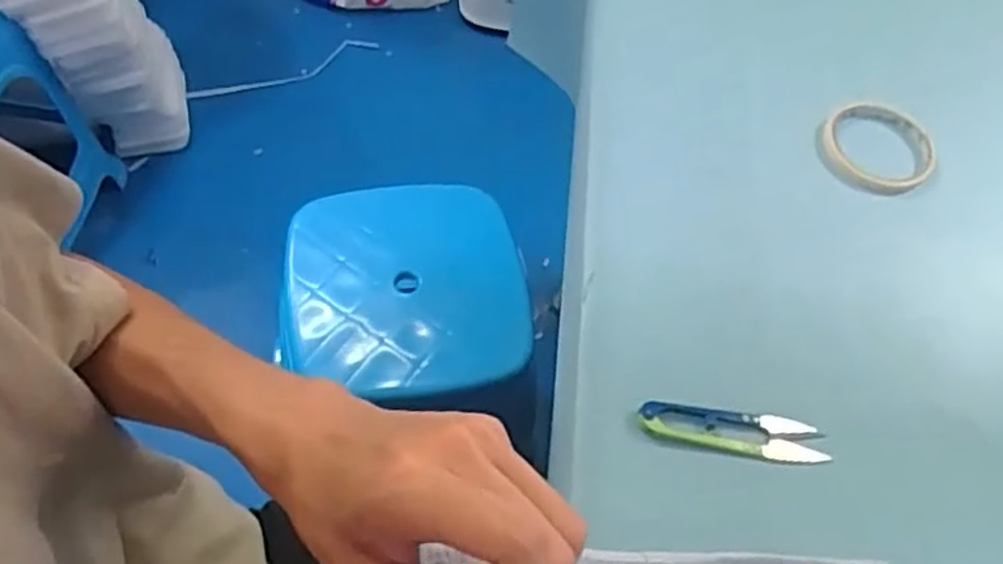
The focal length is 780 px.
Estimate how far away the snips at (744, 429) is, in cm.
49.9
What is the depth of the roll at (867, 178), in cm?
64.7
